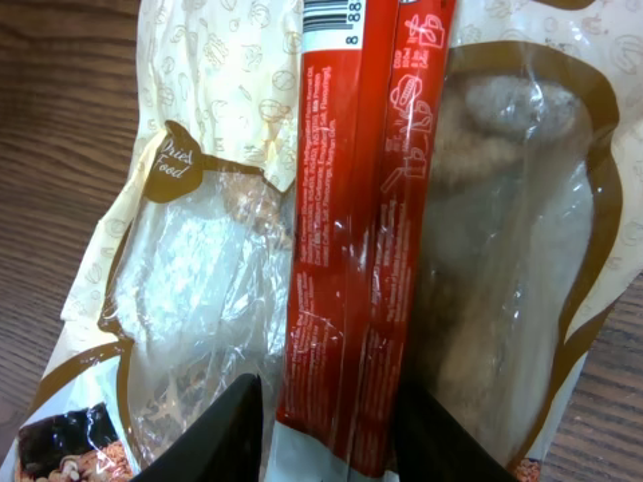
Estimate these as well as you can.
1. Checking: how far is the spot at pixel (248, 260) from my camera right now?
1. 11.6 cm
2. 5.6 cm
1
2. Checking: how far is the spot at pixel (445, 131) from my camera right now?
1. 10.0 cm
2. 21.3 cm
1
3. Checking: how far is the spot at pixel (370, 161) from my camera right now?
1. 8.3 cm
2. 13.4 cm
1
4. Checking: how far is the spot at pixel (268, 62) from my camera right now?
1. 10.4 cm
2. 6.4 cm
1
